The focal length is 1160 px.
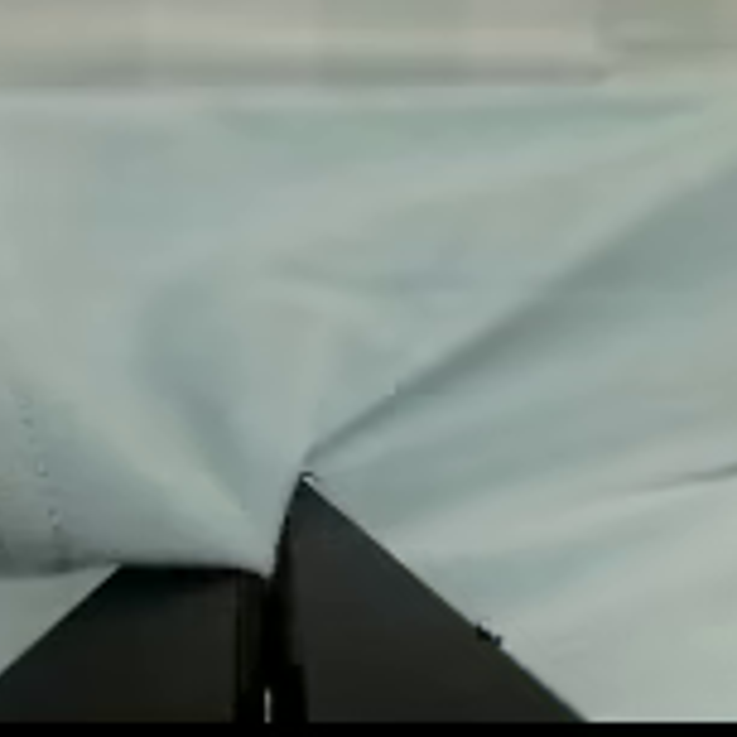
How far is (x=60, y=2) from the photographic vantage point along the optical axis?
0.711 ft

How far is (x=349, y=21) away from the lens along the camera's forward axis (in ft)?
0.819

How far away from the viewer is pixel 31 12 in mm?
214

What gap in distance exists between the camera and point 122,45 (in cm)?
22.5

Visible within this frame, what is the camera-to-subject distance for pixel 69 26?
21.9cm

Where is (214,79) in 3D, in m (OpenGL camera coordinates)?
(-0.032, 0.060, -0.237)

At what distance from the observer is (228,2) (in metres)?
0.234

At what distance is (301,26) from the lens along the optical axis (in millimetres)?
244

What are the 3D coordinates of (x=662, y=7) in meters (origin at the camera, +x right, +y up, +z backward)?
(0.073, 0.091, -0.294)

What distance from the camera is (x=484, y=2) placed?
26.6cm

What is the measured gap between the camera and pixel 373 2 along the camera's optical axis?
251mm
